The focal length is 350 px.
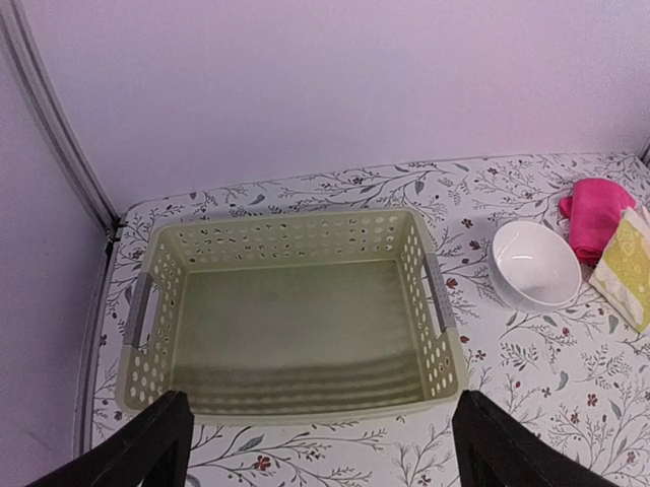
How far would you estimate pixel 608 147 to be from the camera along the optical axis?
57.5cm

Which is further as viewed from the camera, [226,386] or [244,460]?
[226,386]

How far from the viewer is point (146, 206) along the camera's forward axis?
498mm

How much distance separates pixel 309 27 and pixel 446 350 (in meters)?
0.375

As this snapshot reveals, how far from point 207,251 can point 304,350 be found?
0.520ft

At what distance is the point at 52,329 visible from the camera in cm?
33.1

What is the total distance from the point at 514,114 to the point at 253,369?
0.544m

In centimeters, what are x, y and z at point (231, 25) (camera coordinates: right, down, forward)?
(-10.5, -24.6, 33.9)

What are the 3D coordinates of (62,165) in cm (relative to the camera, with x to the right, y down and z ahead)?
(-36.8, -10.4, 39.0)

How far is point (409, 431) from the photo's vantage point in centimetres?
29.2

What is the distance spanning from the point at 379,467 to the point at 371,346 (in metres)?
0.127

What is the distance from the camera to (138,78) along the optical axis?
0.359 meters

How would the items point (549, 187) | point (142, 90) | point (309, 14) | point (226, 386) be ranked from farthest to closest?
point (549, 187) → point (142, 90) → point (309, 14) → point (226, 386)

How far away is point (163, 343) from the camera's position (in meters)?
0.329

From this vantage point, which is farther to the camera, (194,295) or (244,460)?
(194,295)

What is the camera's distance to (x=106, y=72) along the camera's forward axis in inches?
13.37

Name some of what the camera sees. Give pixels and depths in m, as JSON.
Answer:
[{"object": "pale green basket", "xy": [289, 309], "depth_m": 0.381}, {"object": "white bowl", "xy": [535, 264], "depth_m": 0.377}]

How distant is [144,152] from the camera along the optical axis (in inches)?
17.41
